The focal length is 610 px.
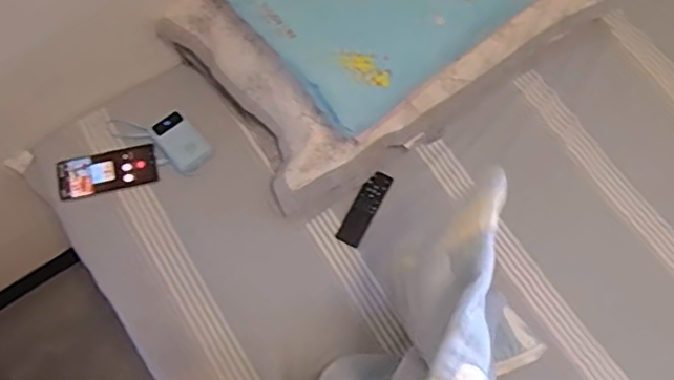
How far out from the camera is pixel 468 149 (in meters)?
1.042

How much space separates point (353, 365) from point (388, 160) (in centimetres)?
34.6

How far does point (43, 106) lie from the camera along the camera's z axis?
0.950 meters

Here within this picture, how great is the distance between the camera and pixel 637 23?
1181mm

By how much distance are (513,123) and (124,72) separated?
26.33 inches

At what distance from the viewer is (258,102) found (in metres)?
0.988

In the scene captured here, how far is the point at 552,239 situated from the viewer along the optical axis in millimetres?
1073

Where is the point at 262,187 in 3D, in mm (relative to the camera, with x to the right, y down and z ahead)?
(-123, -4, 1010)

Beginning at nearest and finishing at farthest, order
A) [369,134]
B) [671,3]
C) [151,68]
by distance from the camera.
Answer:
[369,134] < [151,68] < [671,3]

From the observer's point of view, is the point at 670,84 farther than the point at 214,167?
Yes

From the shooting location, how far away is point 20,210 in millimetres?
1071

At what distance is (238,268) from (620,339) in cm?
67.3

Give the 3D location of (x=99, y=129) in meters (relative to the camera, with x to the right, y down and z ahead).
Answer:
(-0.411, -0.104, 1.048)

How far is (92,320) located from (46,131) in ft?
1.263

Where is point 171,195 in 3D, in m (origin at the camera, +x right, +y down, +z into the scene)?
(-0.274, 0.010, 1.006)

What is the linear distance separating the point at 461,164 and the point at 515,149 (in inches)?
3.88

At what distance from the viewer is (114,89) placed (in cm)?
102.6

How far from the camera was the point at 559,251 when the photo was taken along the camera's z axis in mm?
1075

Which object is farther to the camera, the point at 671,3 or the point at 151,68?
the point at 671,3

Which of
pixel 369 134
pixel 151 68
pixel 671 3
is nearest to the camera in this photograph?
pixel 369 134

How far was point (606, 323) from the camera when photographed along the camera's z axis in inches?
41.92

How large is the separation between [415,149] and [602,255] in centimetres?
37.3

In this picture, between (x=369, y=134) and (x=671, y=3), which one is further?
(x=671, y=3)
